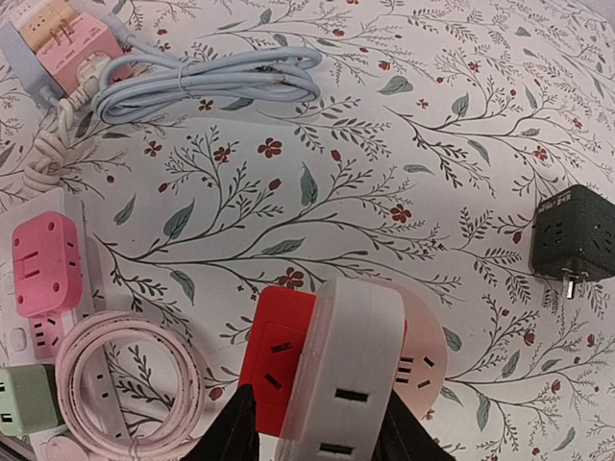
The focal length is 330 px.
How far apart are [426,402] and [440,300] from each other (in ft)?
0.238

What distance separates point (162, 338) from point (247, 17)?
289 millimetres

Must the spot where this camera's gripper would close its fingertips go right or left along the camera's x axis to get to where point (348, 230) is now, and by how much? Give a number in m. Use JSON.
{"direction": "right", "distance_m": 0.025}

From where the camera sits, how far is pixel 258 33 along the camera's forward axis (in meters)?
0.265

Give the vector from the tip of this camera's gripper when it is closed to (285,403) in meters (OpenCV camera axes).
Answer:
(-0.010, 0.013, 0.018)

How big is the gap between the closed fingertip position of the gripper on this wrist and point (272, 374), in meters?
0.026

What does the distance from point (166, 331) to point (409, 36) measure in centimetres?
32.6

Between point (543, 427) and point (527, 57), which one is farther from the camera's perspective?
point (527, 57)

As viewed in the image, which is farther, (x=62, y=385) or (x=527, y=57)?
(x=527, y=57)

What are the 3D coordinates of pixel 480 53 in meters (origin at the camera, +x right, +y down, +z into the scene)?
(0.178, -0.182, 0.274)

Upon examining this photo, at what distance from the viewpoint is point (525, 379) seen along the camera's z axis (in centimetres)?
19.6

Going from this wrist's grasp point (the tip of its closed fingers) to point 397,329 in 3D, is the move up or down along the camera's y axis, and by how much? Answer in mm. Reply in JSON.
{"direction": "up", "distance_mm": 31}

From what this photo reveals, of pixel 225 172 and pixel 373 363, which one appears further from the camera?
pixel 225 172

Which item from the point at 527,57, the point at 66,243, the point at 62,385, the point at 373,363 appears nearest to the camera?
the point at 373,363

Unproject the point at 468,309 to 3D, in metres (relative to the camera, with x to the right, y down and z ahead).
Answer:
(0.113, 0.057, 0.209)

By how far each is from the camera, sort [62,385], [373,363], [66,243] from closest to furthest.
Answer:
1. [373,363]
2. [62,385]
3. [66,243]

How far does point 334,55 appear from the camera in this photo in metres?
0.260

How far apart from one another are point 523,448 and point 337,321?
25.5cm

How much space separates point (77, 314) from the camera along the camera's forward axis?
0.564ft

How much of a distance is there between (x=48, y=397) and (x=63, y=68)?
9.15 inches

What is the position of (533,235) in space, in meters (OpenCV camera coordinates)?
(0.184, 0.006, 0.225)

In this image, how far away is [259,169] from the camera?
229mm

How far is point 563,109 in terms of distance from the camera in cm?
26.4

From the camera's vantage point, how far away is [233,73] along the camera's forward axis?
7.83 inches

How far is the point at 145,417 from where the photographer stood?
0.595 ft

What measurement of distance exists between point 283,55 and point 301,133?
6.3cm

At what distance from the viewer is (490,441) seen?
7.24 inches
